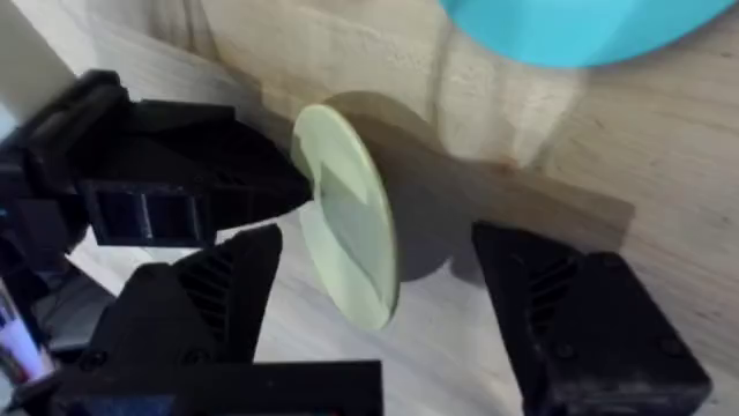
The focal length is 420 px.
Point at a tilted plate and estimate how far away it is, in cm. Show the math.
Pixel: (345, 220)
Edges: (317, 104), (373, 329)
Size in the image = √((373 - 317)² + (329 - 104)²) = 232 px
Real size ≈ 10.8 cm
Distance = focal length × real size / size in the image = 420 × 10.8 / 232 = 19.6 cm
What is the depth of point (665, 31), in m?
0.128
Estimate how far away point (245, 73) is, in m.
0.243
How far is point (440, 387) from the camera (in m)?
0.274
